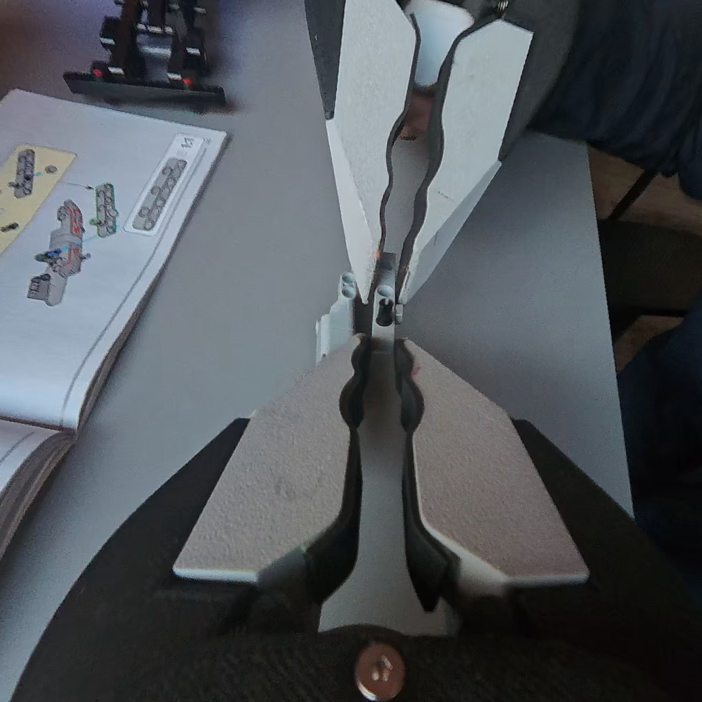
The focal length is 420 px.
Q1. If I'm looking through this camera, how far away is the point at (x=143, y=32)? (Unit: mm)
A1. 289 millimeters

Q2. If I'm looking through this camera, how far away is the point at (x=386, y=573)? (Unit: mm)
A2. 158 millimeters

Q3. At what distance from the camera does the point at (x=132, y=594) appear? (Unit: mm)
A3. 62 millimeters

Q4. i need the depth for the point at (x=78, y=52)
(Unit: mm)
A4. 305 millimeters

